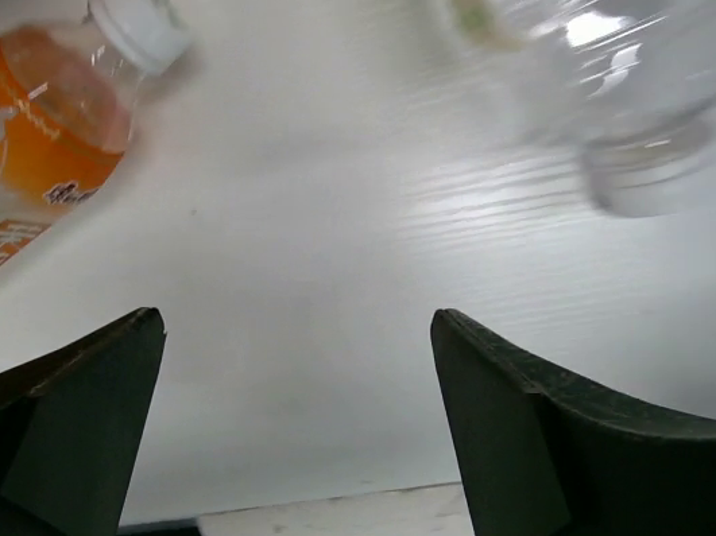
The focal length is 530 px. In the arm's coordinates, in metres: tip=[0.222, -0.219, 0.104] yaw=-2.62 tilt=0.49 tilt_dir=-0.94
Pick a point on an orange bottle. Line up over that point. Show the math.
Orange bottle: pixel (0, 186)
Where the gripper would land: (313, 212)
Offset right in the picture ≈ -0.099 m
Offset up in the picture ≈ 0.029 m
Picture right, in the arm's axes = (cos(yaw), sin(yaw)) = (cos(-2.62), sin(-2.62)) = (-0.867, -0.498)
Picture up, in the arm's axes = (-sin(yaw), cos(yaw)) = (0.498, -0.867)
Move = offset right × picture right + offset up × picture up = -0.099 × (-0.867, -0.498) + 0.029 × (0.498, -0.867) = (0.100, 0.024) m
Goal = tip + move = (0.222, -0.219) + (0.100, 0.024) = (0.322, -0.195) m
Distance to move = √(0.100² + 0.024²) = 0.103 m
Lined up to begin with (within 0.02 m)? 0.103 ≥ 0.02, so no
